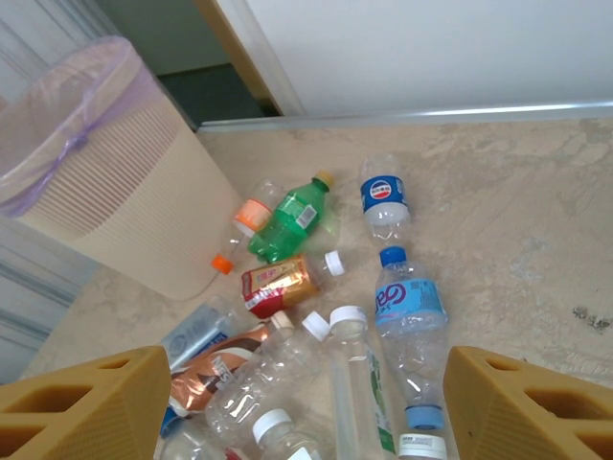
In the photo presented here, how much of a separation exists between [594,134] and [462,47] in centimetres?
22.6

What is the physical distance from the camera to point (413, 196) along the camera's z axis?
518 millimetres

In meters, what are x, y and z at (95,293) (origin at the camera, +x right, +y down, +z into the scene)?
(-0.395, 0.125, 0.708)

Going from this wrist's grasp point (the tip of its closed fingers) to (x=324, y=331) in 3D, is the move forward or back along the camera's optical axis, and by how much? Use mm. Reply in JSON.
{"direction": "forward", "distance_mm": 323}

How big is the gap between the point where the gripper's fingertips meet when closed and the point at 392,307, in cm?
31.2

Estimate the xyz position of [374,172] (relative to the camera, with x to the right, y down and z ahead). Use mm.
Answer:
(92, -72, 492)

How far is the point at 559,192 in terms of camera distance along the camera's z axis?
0.432 meters

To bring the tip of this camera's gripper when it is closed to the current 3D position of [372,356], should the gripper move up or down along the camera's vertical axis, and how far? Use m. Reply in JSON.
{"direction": "down", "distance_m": 0.096}

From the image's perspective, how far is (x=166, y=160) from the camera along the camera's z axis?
469mm

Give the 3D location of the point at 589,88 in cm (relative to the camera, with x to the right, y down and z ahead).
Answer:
(40.9, -19.9, 53.6)

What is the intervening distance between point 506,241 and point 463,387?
394 mm

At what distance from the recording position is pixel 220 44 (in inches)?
30.31

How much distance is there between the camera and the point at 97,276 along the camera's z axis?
0.736 m

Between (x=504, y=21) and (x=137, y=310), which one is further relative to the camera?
(x=137, y=310)

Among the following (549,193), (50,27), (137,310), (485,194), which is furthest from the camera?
(50,27)

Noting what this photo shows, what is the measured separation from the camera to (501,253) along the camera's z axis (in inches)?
16.56

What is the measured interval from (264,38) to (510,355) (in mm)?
662

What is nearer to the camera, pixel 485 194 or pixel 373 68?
pixel 485 194

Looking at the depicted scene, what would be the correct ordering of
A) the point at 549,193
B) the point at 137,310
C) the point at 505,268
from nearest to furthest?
1. the point at 505,268
2. the point at 549,193
3. the point at 137,310

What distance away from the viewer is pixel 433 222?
18.95 inches

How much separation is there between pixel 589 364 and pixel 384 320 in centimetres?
18.1

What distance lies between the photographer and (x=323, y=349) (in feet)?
1.403

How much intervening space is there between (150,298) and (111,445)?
0.610 metres

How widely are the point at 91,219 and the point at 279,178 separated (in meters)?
0.321

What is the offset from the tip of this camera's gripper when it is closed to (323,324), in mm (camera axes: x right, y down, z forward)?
(20, 74, 326)

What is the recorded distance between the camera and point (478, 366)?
7.9 centimetres

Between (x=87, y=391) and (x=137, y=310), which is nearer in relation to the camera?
(x=87, y=391)
